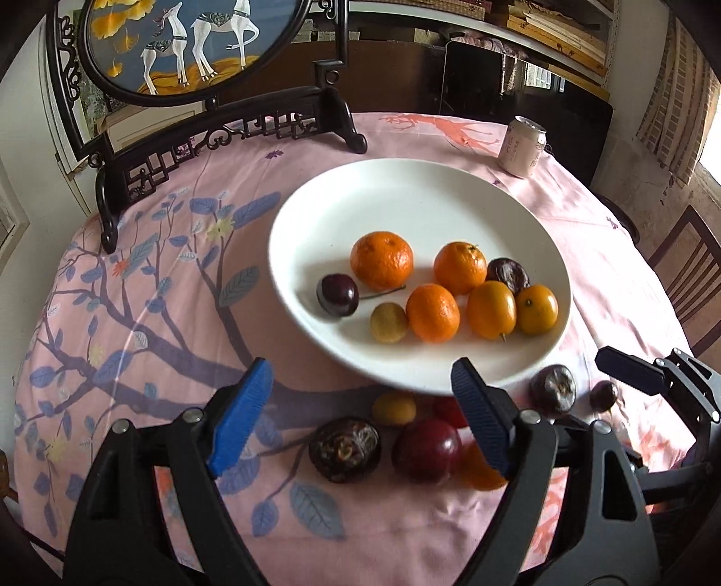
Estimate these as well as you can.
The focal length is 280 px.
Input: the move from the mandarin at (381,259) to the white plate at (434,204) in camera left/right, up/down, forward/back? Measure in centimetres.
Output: right by 7cm, up by 7cm and forward by 10cm
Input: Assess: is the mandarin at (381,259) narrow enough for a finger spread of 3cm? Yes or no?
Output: no
